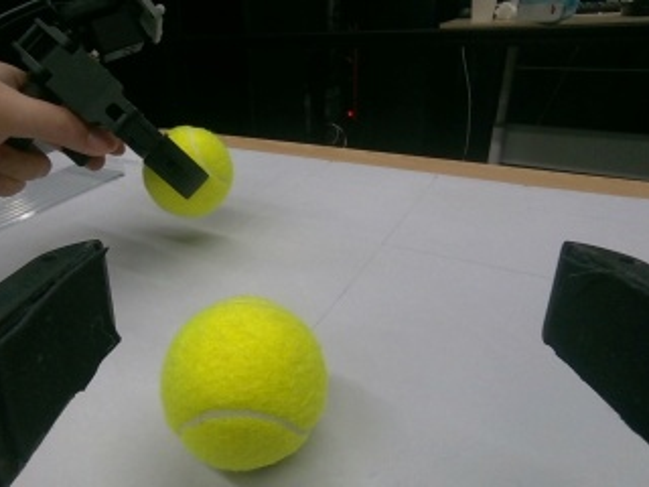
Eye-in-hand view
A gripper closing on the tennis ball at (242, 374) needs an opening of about 61 millimetres.
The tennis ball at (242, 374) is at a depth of 149 millimetres.
